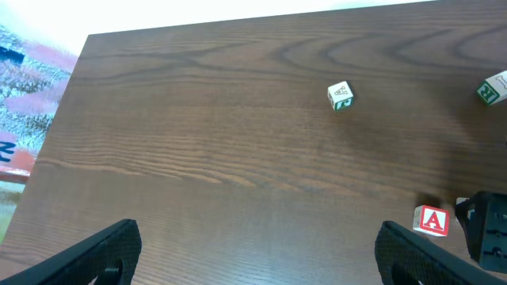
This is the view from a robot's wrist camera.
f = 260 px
Which half of the picture (right or left) would you mask so that the block at (430, 224) stays visible?
(A) right
(B) left
=> B
To set a block down between the block at (430, 224) and the cube at (341, 95) in the image, which side of the cube at (341, 95) should it go on, left or right?
(A) left
(B) right
=> B
